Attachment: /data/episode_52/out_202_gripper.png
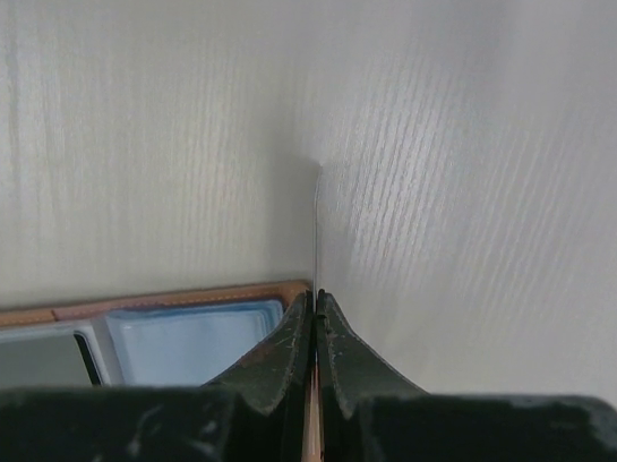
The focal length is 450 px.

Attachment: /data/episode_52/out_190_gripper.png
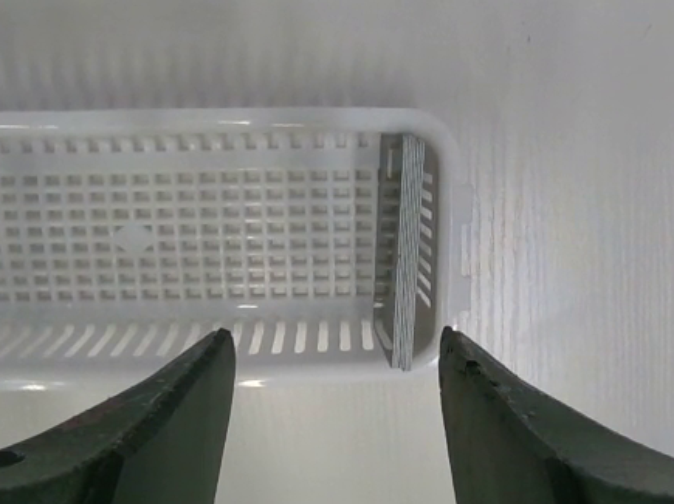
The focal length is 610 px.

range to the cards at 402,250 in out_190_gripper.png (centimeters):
27
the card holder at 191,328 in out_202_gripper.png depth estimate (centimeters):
17
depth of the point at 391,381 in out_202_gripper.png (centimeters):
8
